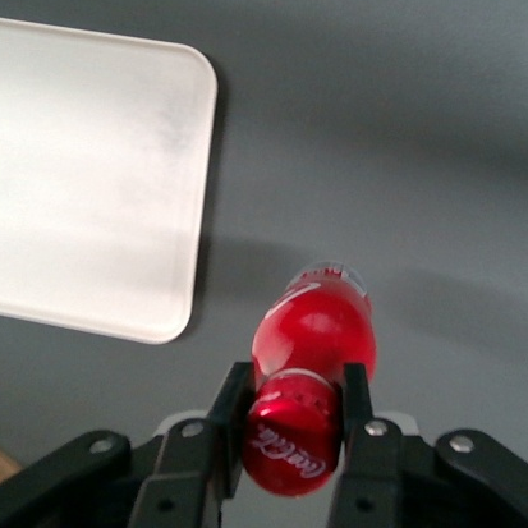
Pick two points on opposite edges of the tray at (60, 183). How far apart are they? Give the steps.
Actual size ≈ 27.4 cm
Edge pixels: (25, 317), (68, 29)
Apparent size = √((68 - 25)² + (317 - 29)²) = 291 px
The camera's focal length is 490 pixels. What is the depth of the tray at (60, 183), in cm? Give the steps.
Depth = focal length · actual size / apparent size = 490 · 27.4 / 291 = 46.1 cm
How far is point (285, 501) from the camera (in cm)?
48.4
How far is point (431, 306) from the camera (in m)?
0.444
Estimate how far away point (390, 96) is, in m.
0.420
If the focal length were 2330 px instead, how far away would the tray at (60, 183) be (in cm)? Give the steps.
Depth = focal length · actual size / apparent size = 2330 · 27.4 / 291 = 219.4 cm
